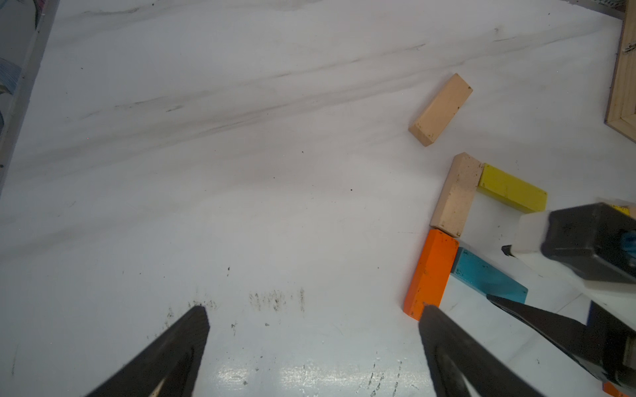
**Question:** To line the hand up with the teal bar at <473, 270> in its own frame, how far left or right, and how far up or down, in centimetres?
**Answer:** right: 17 centimetres, then down: 9 centimetres

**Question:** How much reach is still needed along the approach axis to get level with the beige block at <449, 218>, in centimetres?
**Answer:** 14 centimetres

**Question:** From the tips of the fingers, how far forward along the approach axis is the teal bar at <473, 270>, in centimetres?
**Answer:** 11 centimetres

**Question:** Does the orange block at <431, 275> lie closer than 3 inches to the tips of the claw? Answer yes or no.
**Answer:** no

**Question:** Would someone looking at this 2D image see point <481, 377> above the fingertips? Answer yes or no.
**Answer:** no

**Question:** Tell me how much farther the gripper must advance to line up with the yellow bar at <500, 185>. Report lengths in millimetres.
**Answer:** 169 millimetres

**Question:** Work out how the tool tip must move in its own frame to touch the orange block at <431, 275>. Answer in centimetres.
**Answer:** right: 12 centimetres, then down: 9 centimetres, then forward: 11 centimetres

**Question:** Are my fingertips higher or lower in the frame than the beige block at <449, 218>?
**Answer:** lower

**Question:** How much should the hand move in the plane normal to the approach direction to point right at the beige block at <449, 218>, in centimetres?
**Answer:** right: 14 centimetres, then down: 4 centimetres

